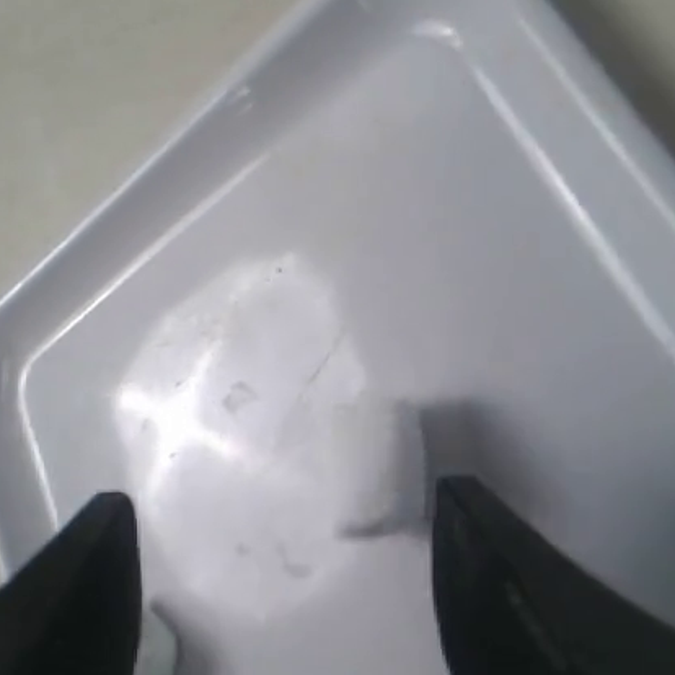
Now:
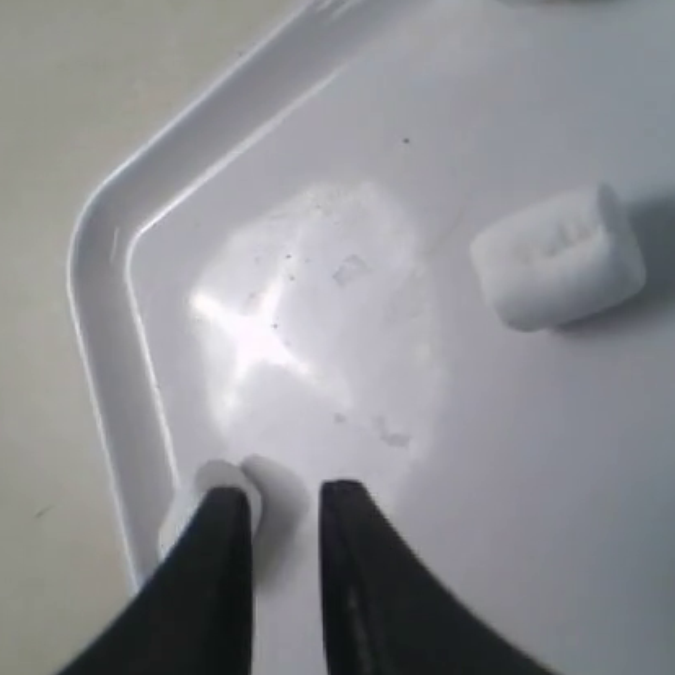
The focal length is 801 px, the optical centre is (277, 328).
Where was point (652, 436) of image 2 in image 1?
hidden
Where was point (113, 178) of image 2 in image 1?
[0, 307]
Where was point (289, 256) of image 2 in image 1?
[179, 382]
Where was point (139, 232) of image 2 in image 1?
[29, 361]
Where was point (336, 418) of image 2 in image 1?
[239, 548]
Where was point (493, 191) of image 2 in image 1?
[368, 315]
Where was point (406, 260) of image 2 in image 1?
[294, 383]
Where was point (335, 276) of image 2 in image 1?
[226, 401]
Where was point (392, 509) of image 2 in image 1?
[300, 642]
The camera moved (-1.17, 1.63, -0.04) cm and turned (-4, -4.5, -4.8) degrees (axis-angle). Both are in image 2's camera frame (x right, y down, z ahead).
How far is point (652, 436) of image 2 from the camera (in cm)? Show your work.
Match in image 1: hidden, so can't triangulate
Depth ≈ 14.4 cm
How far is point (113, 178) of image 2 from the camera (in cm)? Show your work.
Match in image 1: (0, 307)
Lens distortion: small
Without the rotation = (0, 307) rotated by (4, 4.5, 4.8) degrees = (72, 232)
Parallax in y = 232 - 178 = 54 px
Pixels from centre = 232 - 328 = -96 px
Depth = (focal length × move down - pixels from centre × move ahead) / parallax = (801 × 1.63 - (-96) × (-0.04)) / 54 = (1305.63 - 3.84) / 54 = 1301.79 / 54 = 24.1 cm
